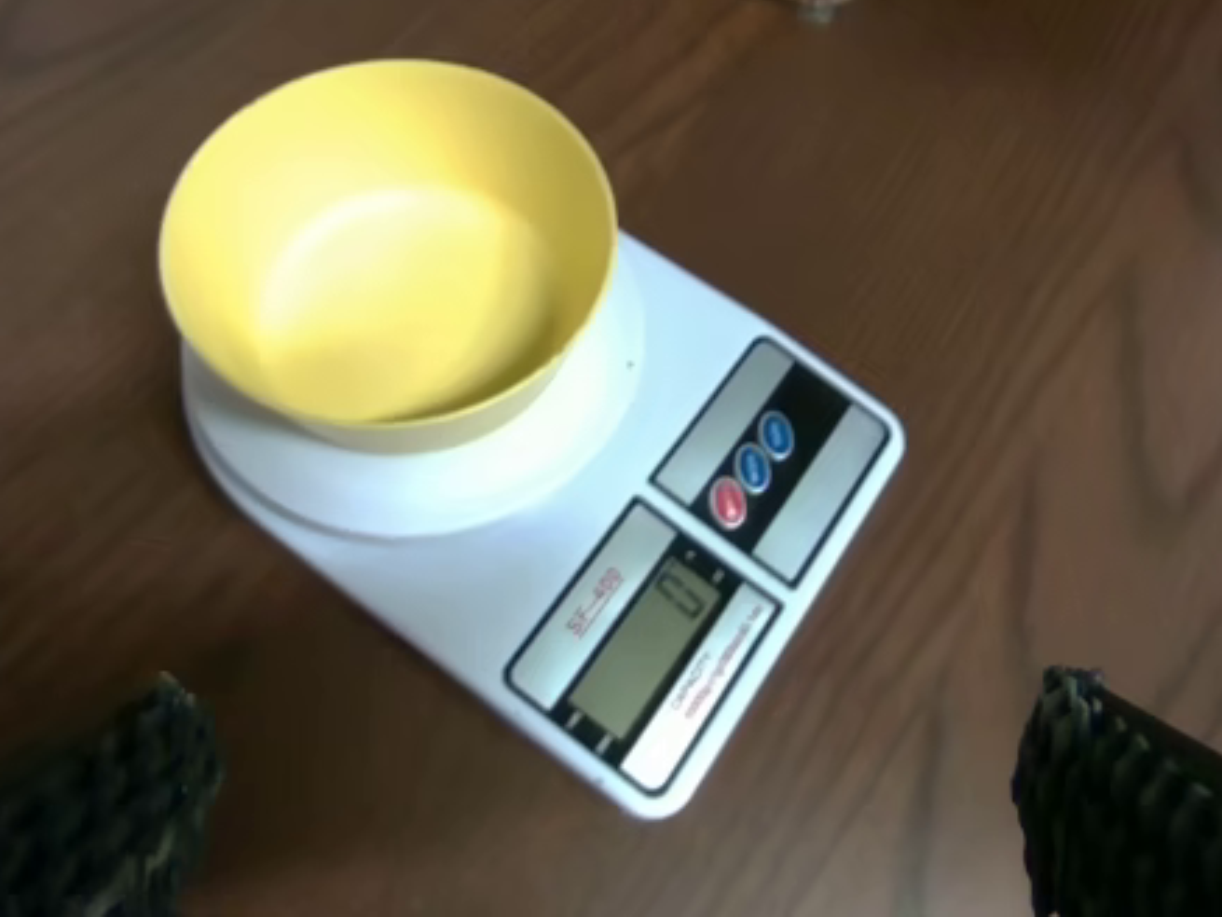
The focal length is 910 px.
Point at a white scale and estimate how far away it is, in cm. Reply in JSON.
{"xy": [597, 552], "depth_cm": 26.9}
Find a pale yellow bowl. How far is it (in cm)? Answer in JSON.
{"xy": [390, 233], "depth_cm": 28.7}
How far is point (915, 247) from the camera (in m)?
0.357
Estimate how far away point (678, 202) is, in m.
0.359
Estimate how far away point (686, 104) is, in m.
0.383
